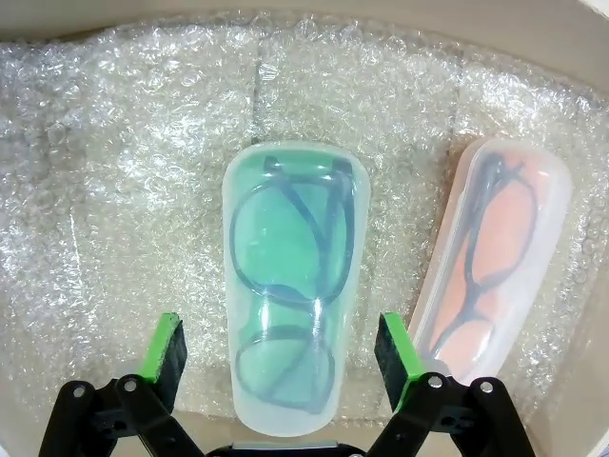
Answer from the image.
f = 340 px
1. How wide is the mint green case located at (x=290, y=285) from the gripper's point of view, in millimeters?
63 millimeters
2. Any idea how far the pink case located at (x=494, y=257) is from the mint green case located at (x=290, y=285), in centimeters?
10 centimeters
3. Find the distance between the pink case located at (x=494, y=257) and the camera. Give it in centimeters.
15 centimeters
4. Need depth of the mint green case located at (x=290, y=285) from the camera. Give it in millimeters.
148 millimeters
